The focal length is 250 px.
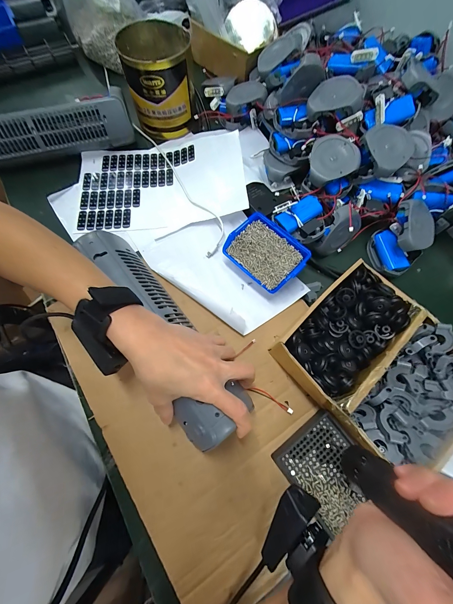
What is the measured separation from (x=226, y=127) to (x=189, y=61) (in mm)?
114

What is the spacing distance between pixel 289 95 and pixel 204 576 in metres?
0.679

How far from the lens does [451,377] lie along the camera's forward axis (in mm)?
289

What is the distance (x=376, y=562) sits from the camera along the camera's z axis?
0.148 meters

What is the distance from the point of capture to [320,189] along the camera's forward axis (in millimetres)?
399

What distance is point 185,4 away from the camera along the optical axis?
21.72 inches

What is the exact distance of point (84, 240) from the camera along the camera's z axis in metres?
0.321

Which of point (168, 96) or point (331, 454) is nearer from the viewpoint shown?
point (331, 454)

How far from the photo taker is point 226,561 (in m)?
0.275

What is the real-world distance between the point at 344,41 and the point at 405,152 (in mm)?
241

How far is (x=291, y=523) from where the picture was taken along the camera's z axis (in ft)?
0.733

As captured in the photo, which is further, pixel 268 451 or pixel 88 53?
pixel 88 53

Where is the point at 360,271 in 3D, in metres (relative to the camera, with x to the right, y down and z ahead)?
(0.179, -0.041, 0.332)

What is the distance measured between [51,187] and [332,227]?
0.494 m

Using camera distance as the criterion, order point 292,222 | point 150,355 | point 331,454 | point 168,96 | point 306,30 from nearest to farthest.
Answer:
point 150,355, point 331,454, point 292,222, point 168,96, point 306,30

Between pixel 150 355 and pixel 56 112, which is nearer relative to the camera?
pixel 150 355

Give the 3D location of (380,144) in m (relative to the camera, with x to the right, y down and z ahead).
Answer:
(0.237, -0.242, 0.382)

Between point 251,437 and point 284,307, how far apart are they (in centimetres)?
18.2

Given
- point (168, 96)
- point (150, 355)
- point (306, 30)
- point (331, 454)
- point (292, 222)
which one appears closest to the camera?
point (150, 355)

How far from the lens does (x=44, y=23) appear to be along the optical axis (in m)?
0.500

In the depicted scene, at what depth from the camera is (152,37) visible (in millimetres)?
415

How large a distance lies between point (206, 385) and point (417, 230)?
378 millimetres

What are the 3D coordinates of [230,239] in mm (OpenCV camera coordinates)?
(6, -93, 373)
